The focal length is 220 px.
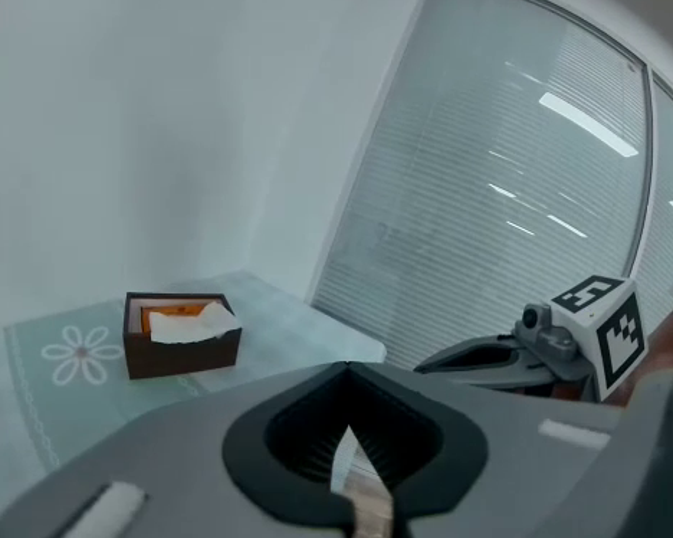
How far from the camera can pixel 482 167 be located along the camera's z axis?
1.864 ft

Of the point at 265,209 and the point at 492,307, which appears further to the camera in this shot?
the point at 265,209

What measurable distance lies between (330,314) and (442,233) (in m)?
0.479

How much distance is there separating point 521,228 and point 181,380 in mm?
949

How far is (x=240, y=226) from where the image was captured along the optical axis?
0.740 m

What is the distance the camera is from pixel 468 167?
58.4cm

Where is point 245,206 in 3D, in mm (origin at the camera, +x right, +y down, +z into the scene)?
(-321, -217, 719)

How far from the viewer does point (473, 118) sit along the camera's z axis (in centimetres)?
55.2

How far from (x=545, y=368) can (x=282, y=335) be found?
55.1cm

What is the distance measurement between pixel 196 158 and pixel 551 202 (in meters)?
1.064

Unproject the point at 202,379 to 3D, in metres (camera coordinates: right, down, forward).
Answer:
(-0.246, 0.200, 0.342)

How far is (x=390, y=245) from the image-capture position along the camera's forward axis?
2.268 ft

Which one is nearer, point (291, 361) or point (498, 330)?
point (291, 361)

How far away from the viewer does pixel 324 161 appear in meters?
0.717

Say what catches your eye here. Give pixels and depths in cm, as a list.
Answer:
- box (180, 358): 31.7 cm

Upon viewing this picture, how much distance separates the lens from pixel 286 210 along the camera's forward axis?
77.3 cm

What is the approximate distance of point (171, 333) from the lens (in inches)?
11.86

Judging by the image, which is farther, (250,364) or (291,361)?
(291,361)
